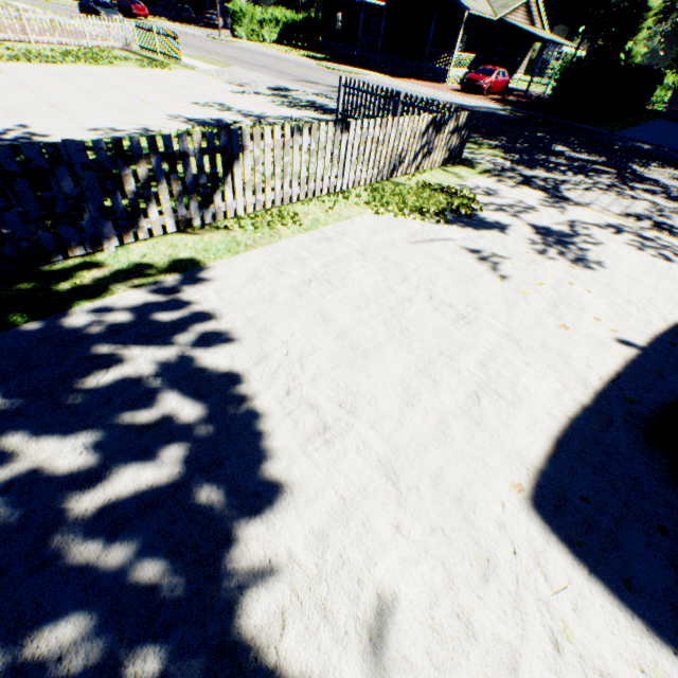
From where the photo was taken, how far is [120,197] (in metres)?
4.21

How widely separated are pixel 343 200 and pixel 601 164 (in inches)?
456

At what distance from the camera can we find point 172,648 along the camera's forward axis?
6.00 feet

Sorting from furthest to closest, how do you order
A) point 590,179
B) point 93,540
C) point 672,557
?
point 590,179, point 672,557, point 93,540

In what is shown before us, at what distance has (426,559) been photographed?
229 centimetres

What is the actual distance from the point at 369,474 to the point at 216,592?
1256mm

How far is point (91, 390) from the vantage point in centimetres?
293

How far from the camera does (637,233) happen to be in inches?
297

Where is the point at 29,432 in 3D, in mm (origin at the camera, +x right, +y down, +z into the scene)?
(-2367, 716, 2590)

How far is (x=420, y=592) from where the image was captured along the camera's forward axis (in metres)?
2.15

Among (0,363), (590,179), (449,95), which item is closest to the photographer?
(0,363)

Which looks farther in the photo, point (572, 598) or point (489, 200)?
point (489, 200)

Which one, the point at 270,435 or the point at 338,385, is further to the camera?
the point at 338,385

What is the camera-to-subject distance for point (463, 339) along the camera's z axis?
13.3 ft

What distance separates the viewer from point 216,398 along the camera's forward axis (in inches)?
119

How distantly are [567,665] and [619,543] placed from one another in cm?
101

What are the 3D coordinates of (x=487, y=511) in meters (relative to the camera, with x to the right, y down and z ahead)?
(1.14, 1.32, 2.59)

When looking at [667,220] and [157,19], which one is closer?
[667,220]

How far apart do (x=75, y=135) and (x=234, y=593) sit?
990 centimetres

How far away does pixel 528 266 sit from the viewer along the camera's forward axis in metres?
5.69

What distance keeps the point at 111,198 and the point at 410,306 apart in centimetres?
395

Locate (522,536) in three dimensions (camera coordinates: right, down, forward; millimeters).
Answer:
(1347, 1448, 2484)

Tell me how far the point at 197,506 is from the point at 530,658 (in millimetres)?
2249
